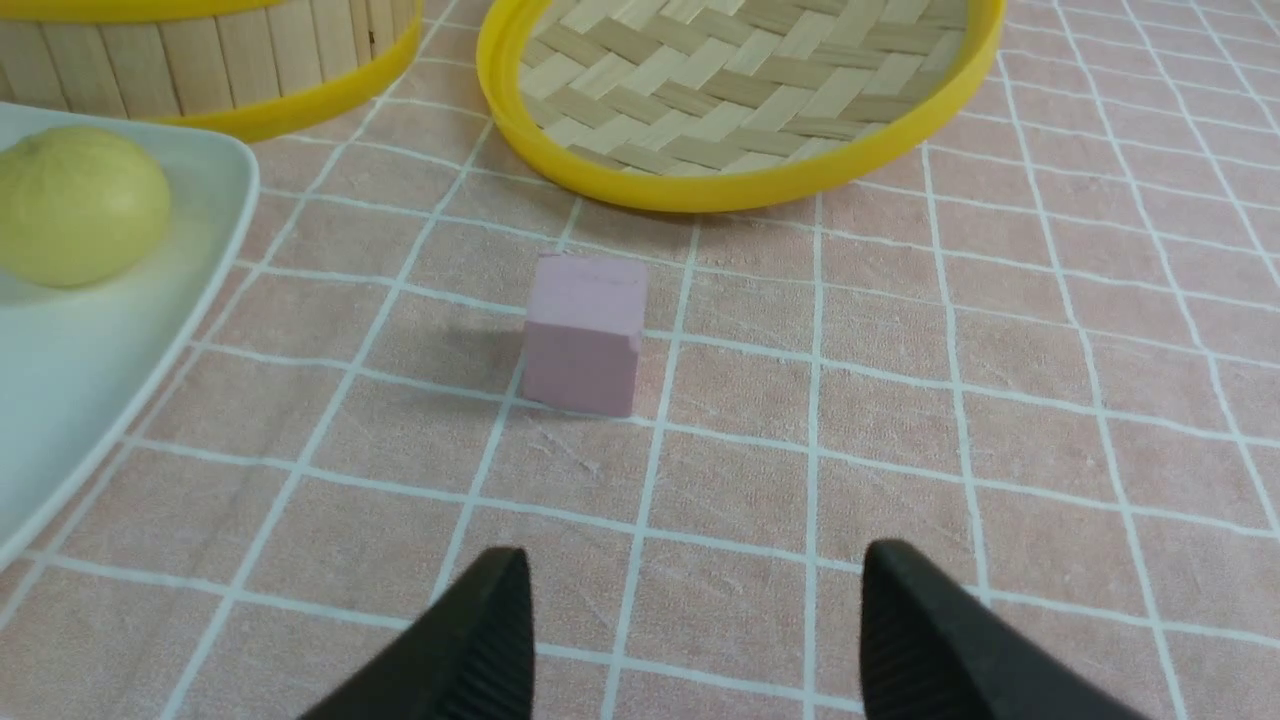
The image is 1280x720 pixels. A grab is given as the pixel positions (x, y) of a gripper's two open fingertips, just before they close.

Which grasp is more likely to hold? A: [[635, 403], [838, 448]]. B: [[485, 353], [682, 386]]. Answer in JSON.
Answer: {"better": "B", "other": "finger_hits_object"}

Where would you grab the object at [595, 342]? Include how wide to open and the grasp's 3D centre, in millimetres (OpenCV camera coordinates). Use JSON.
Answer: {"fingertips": [[497, 347], [672, 363]], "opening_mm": 56, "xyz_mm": [-23, -7, 288]}

